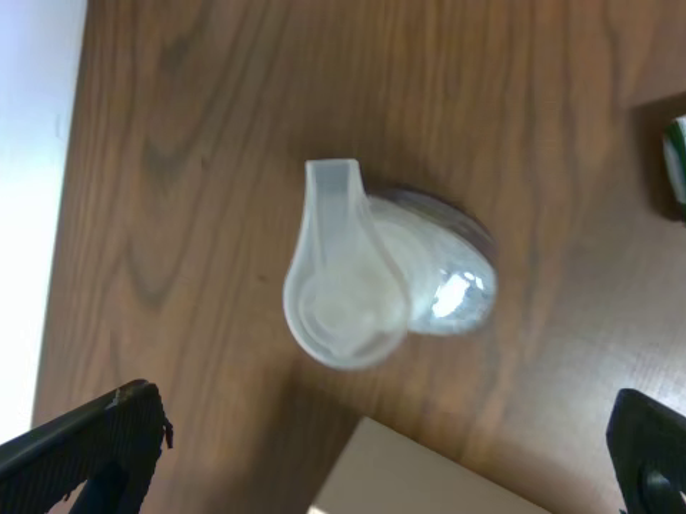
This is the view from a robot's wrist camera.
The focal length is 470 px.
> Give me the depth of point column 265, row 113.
roughly 30.0 cm
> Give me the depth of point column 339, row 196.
roughly 12.0 cm
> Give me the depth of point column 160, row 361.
roughly 35.6 cm
